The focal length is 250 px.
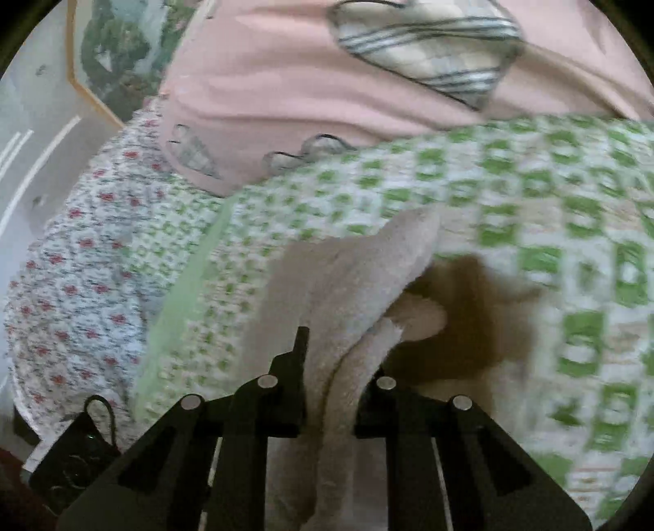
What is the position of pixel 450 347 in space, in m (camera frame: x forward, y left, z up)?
(0.147, -0.084, -0.051)

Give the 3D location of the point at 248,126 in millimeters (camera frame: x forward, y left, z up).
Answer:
(375, 133, 251)

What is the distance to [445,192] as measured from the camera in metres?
0.228

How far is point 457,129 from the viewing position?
0.239m

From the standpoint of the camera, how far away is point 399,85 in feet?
0.777

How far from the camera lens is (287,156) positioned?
1.386 feet

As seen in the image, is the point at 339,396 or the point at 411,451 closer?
the point at 411,451

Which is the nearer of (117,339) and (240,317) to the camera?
(240,317)

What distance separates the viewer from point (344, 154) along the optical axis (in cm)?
35.1

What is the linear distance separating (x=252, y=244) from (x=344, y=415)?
0.395 m

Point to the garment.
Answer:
[348, 286]

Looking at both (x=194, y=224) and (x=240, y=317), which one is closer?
(x=240, y=317)

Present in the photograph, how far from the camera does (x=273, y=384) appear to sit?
0.077 metres

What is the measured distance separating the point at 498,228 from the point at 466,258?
0.124ft

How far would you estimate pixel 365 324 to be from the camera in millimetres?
95

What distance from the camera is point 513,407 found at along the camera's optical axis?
0.322 feet

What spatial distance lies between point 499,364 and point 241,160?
1.804ft

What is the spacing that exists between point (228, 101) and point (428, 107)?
31.3cm

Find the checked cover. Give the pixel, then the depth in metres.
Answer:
(531, 204), 0.148 metres
